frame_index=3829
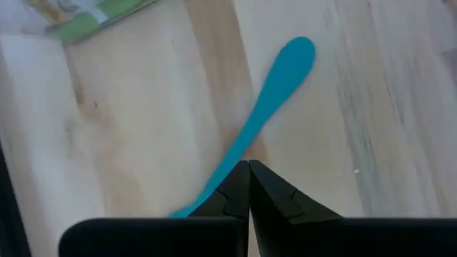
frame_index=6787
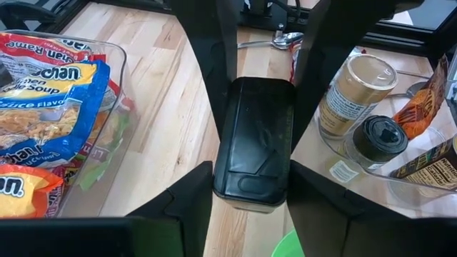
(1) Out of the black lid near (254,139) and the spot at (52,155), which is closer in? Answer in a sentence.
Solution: Pretty sure it's the black lid near (254,139).
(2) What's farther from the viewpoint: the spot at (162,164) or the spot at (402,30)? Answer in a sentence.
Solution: The spot at (402,30) sits farther back.
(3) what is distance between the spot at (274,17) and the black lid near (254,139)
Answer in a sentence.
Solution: I get 437 mm.
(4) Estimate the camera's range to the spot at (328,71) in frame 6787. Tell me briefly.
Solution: Somewhere near 93 mm.
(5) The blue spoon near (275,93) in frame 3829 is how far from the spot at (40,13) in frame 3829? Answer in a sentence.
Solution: The distance is about 150 mm.
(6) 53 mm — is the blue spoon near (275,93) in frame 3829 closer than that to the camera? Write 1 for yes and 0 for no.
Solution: 0
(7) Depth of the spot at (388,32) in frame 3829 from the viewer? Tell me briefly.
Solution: About 112 mm from the camera.
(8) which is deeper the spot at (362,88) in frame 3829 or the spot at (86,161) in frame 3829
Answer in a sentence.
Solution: It would be the spot at (86,161) in frame 3829.
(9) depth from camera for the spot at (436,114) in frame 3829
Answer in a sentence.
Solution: Its depth is about 111 mm.
